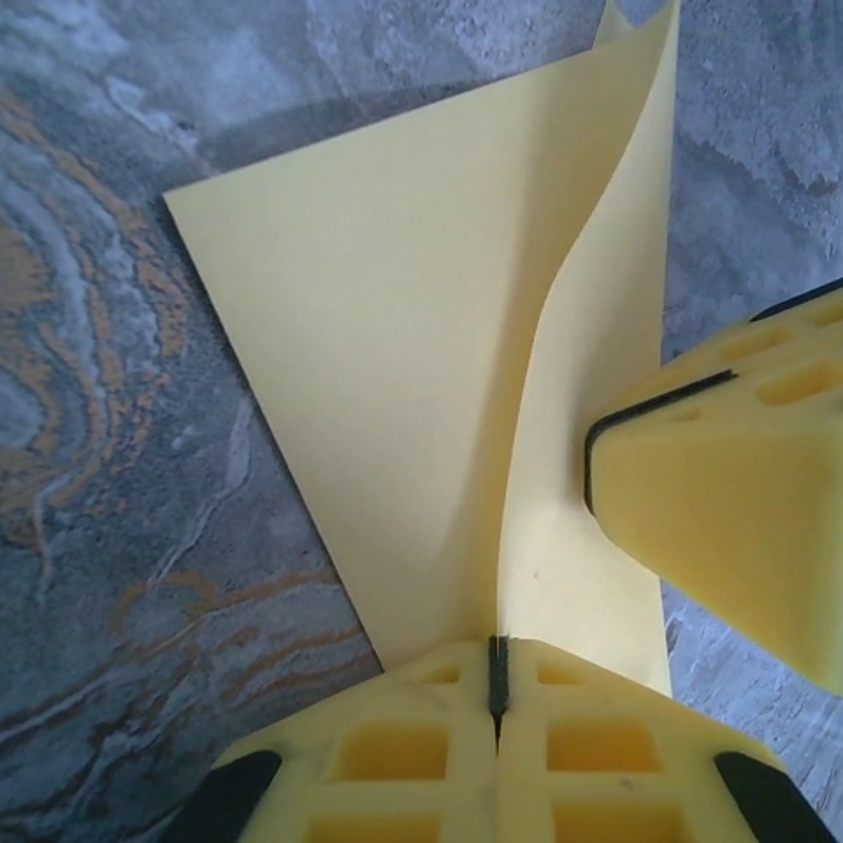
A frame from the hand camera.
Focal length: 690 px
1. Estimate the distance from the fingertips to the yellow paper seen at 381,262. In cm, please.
The yellow paper seen at 381,262 is located 6 centimeters from the end effector's fingertips.
